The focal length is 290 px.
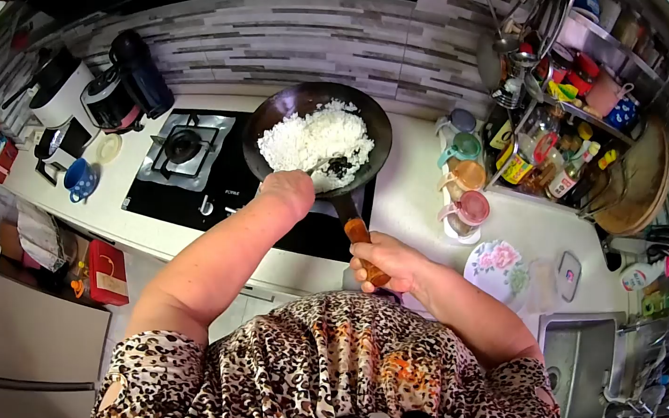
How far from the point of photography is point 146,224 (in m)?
0.686

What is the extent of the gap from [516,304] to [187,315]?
72.3cm

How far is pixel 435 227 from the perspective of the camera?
27.82 inches

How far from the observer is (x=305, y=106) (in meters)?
0.728

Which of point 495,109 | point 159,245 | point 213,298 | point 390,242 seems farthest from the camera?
point 495,109

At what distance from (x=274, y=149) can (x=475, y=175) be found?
0.500 meters

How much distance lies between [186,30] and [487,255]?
106.6cm

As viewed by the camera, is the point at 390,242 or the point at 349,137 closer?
the point at 390,242

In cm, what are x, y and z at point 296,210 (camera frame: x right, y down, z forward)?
(-5.5, 0.2, 41.4)

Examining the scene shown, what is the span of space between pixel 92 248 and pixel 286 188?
145.5cm

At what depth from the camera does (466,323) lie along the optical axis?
346 millimetres

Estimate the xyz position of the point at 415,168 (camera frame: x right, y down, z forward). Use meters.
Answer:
(0.228, -0.112, 0.783)

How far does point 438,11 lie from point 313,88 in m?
0.381

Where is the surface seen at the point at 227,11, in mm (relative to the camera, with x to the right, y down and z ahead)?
(-281, -533, 610)

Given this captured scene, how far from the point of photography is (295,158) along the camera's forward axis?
2.221 feet

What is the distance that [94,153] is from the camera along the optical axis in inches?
31.30

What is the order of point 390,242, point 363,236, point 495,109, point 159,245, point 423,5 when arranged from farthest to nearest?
point 495,109, point 159,245, point 423,5, point 363,236, point 390,242

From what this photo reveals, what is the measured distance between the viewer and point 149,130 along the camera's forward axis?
2.698 ft

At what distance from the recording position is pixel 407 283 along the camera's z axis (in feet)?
1.261

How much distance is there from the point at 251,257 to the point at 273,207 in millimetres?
77

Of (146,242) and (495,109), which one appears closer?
(146,242)

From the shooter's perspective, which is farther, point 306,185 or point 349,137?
point 349,137

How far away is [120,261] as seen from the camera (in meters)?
1.330
